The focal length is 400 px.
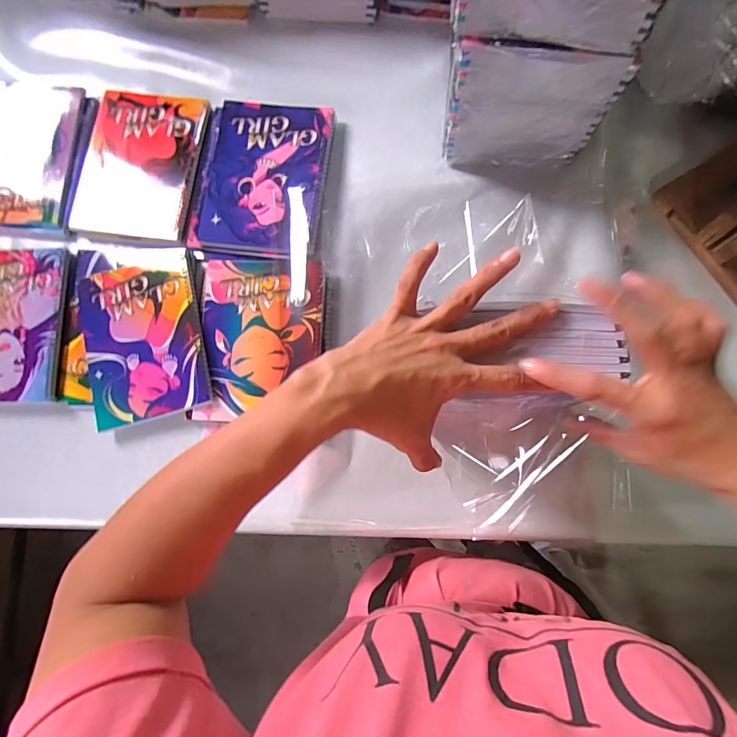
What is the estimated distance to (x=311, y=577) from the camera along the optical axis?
1192 mm

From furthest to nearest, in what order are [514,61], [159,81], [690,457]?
[159,81]
[514,61]
[690,457]

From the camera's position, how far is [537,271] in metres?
0.489

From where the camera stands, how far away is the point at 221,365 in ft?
1.600

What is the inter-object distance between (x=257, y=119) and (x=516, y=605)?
639 millimetres

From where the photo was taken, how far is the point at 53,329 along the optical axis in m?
0.511

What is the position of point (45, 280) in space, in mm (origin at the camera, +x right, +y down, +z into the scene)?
(-402, -108, 526)

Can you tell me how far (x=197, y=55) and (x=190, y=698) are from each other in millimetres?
729

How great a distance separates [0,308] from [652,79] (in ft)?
2.722

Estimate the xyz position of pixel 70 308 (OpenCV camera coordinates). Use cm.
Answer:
(-36.8, -7.2, 52.0)

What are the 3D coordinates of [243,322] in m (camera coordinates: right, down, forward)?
(-0.149, -0.054, 0.496)

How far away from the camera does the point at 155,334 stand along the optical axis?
501 millimetres

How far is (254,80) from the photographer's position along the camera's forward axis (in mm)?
575

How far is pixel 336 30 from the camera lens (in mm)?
573

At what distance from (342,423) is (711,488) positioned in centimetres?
22.6

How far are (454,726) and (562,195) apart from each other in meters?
0.543

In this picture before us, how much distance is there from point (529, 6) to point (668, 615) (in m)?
1.522

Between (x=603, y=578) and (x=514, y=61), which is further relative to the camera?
(x=603, y=578)

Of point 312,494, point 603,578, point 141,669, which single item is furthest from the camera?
point 603,578

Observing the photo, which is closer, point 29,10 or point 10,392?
point 10,392

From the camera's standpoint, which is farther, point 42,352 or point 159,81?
point 159,81

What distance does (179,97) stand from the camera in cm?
56.5

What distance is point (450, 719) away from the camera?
0.182 metres
